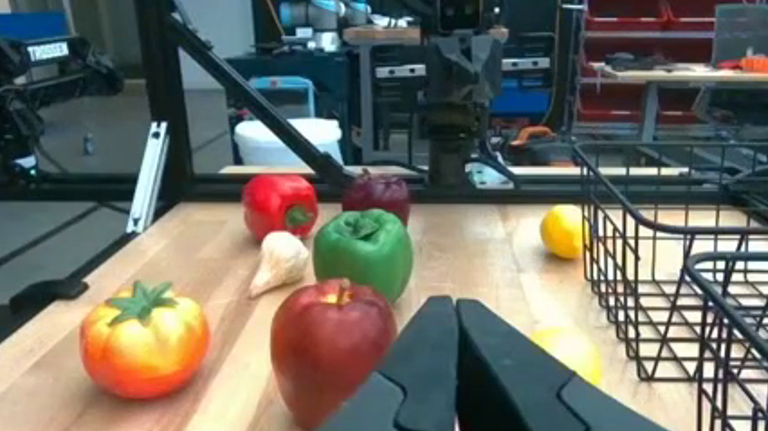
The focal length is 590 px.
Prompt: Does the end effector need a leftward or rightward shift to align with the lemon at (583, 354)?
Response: Right

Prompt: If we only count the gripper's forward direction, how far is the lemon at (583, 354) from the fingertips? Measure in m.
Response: Approximately 0.205 m

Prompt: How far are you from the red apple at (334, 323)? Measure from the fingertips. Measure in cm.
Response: Approximately 22.3 cm

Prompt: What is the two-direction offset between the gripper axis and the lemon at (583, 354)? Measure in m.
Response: 0.097 m to the right / 0.141 m down

